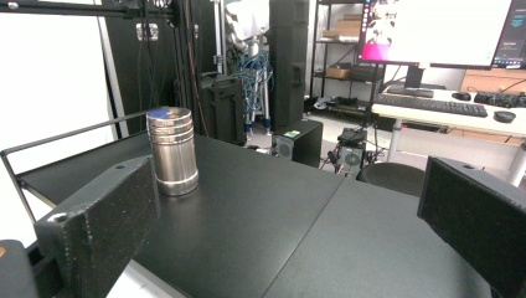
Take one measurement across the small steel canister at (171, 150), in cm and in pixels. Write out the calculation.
True size ≈ 3.8 cm
Edges: (152, 154), (194, 147)
Apparent size = sqrt((194 - 152)^2 + (154 - 147)^2) = 43 px
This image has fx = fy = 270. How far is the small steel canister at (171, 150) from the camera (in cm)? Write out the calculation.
Depth = focal length * true size / apparent size = 270 * 3.8 / 43 = 23.9 cm
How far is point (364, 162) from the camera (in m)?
1.59
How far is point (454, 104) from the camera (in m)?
1.17
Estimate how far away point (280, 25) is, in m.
2.23
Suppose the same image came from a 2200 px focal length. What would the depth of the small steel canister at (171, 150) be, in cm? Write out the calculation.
Depth = focal length * true size / apparent size = 2200 * 3.8 / 43 = 194.4 cm
